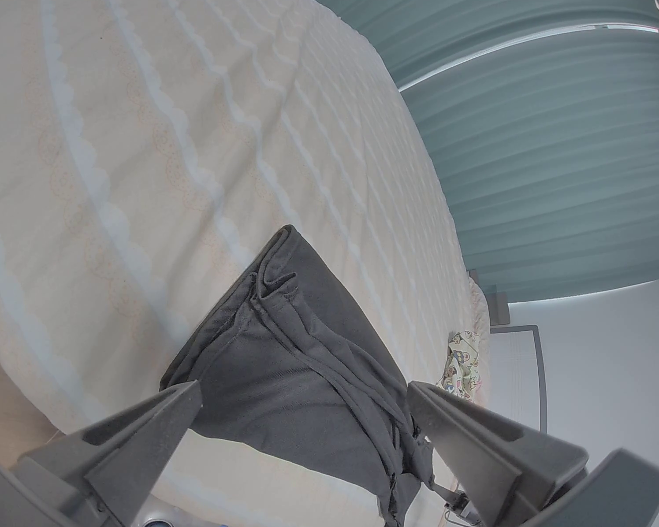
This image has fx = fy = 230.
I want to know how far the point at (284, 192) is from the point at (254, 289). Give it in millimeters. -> 112 millimeters
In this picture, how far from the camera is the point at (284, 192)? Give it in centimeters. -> 23.3 centimeters
